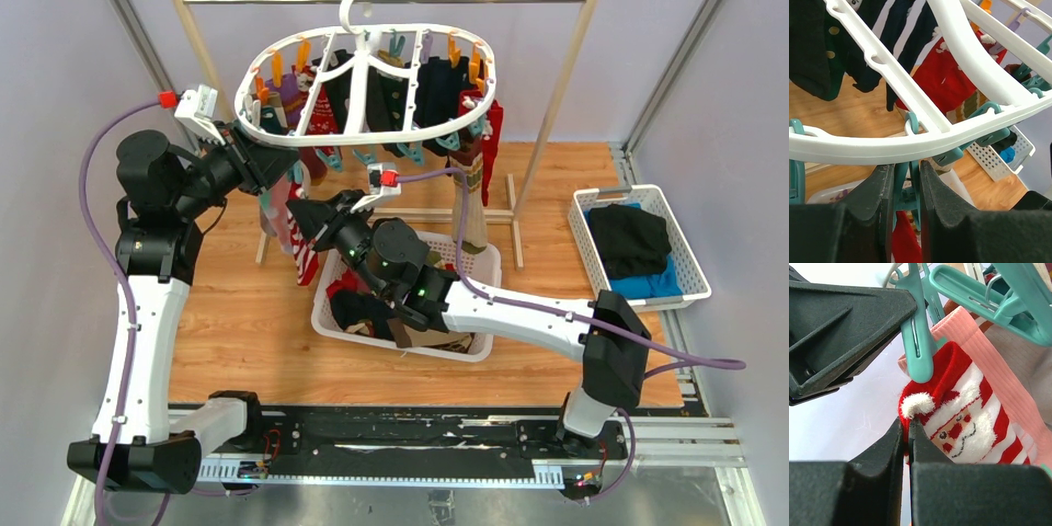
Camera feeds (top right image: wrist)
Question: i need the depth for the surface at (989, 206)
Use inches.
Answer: ~29in

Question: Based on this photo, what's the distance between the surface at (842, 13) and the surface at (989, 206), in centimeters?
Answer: ~69cm

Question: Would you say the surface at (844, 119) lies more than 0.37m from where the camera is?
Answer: yes

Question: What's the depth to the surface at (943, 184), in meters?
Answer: ~0.10m

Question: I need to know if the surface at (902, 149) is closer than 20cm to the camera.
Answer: yes

